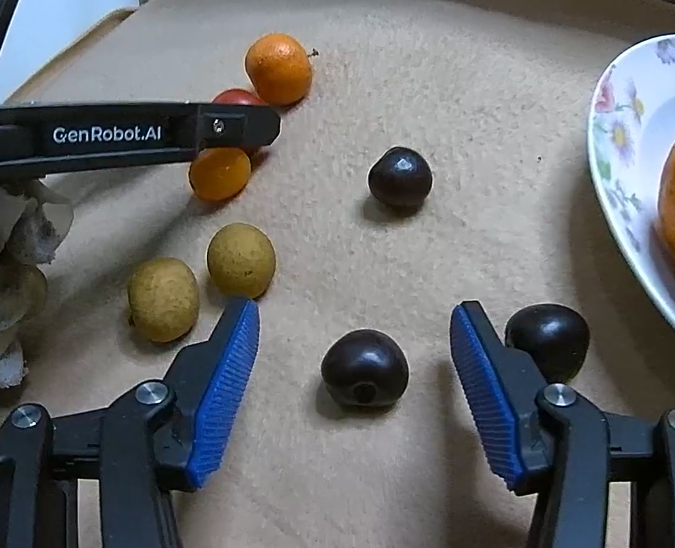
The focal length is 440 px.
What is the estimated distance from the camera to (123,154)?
4.33 inches

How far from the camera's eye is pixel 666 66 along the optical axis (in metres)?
0.138

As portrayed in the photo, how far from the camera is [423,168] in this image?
0.508 ft

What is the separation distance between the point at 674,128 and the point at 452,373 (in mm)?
138

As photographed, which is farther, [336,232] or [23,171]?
[336,232]

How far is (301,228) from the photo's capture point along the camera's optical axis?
17.0 centimetres

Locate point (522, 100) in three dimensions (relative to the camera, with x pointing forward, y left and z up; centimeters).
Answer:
(17.6, -8.4, 7.6)

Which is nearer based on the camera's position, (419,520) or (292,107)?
(419,520)

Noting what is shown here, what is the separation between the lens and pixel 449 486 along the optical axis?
11.2cm

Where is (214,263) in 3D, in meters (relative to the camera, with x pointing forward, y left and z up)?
(0.151, 0.043, 0.003)

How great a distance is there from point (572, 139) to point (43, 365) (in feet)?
0.808

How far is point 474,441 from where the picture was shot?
0.117m

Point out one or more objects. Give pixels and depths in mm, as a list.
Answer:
- dark plum [365, 368]: 118 mm
- plate [633, 204]: 119 mm

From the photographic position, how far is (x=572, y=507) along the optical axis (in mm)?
52

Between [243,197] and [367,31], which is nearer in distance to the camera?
[243,197]

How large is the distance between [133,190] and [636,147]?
0.745ft

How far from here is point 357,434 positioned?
126mm

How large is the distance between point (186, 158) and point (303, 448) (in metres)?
0.094
